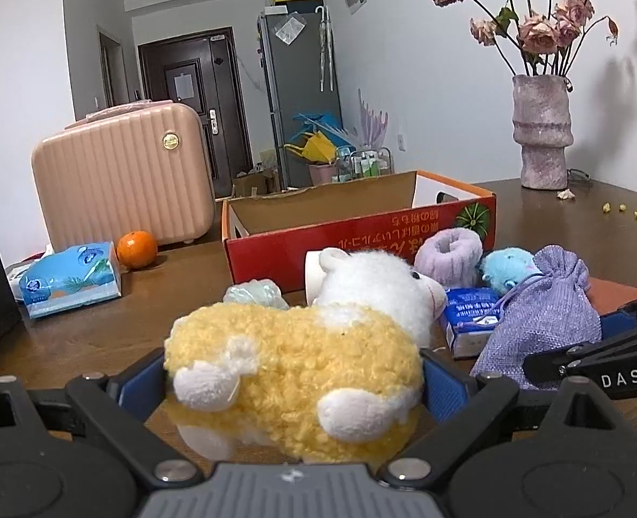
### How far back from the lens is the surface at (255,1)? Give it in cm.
About 402.0 centimetres.

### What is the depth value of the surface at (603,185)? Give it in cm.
71.9 centimetres or so.

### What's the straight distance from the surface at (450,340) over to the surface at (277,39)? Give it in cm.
My estimate is 308.9 centimetres.

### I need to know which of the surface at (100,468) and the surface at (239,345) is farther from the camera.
The surface at (239,345), it's more distant.

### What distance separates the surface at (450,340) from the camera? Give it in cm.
29.4 centimetres, roughly.

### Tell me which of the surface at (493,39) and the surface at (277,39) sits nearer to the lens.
The closer one is the surface at (493,39).

